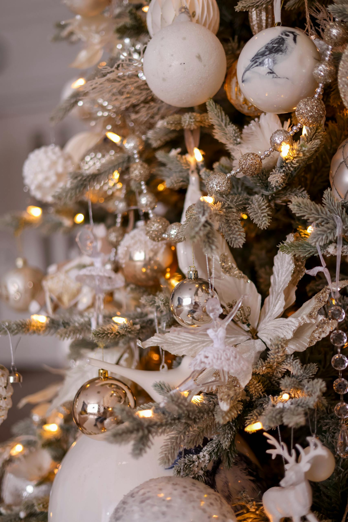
closer: the clear acrylic ballerina figure seen at (x=217, y=352) or the silver mirrored bauble seen at (x=100, y=404) = clear acrylic ballerina figure
depth reading for the point at (x=152, y=252) (centimetres) = 70.6
the point at (x=204, y=93) → the silver mirrored bauble seen at (x=100, y=404) length (centimetres) = 32.8
camera-to-white bauble with bird illustration seen at (x=277, y=69) distance (centimetres) = 54.5
